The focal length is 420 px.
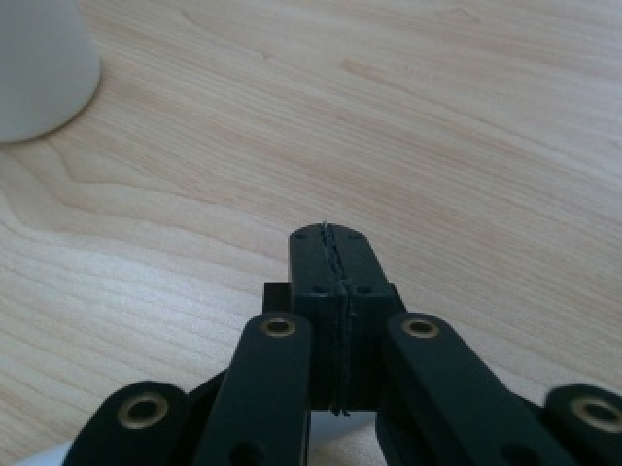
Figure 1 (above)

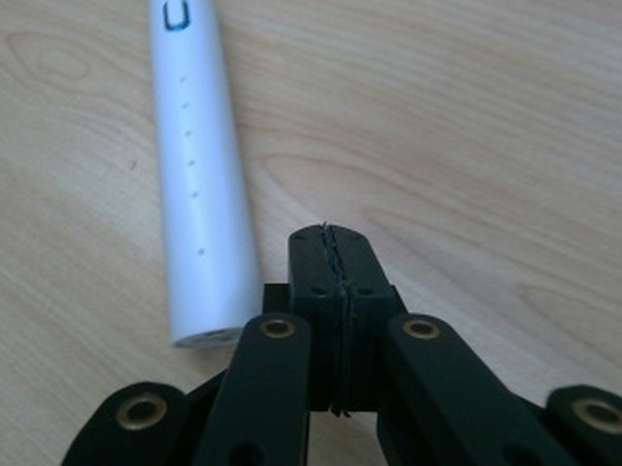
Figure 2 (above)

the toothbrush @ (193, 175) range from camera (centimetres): 12.3
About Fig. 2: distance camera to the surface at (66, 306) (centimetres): 12.7
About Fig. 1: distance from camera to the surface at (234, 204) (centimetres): 15.9
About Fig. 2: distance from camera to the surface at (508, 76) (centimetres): 15.3
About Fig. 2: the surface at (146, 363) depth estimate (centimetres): 12.0
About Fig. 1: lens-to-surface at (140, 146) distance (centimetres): 17.3
